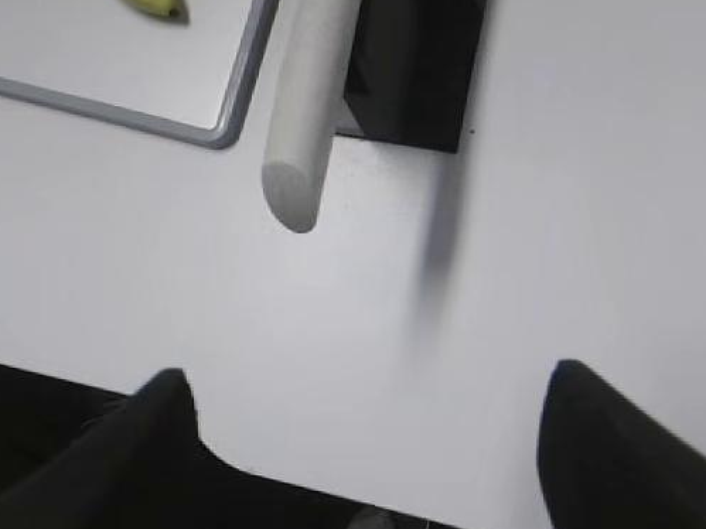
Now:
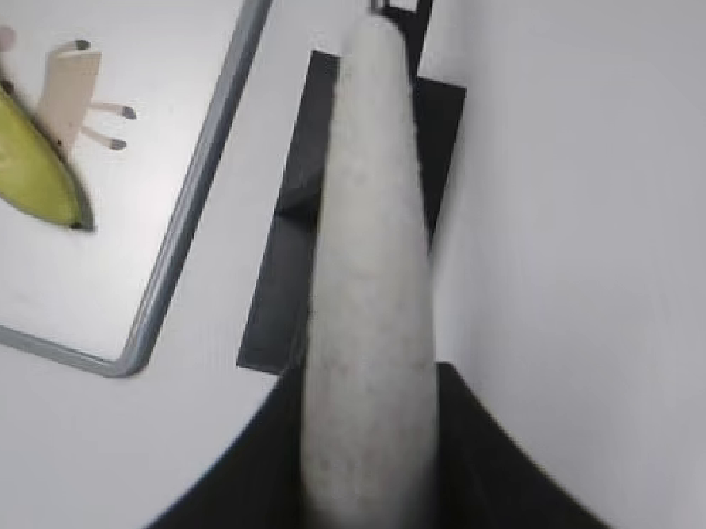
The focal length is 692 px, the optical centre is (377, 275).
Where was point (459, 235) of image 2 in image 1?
out of view
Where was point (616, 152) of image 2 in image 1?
out of view
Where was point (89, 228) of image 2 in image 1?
[186, 22]
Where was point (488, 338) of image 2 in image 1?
[546, 84]
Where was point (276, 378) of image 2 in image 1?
[348, 138]
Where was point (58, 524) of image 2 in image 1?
[172, 273]
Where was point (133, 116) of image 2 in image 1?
out of view
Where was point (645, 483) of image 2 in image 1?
out of view
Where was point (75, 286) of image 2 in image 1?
[176, 70]
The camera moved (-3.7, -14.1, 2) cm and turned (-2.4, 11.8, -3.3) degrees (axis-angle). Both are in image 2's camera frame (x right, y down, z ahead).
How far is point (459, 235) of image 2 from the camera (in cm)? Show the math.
Same point in image 1: out of view, so can't triangulate
Depth by eye ≈ 34.3 cm
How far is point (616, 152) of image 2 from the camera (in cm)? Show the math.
Same point in image 1: out of view, so can't triangulate
Depth by eye ≈ 34.9 cm
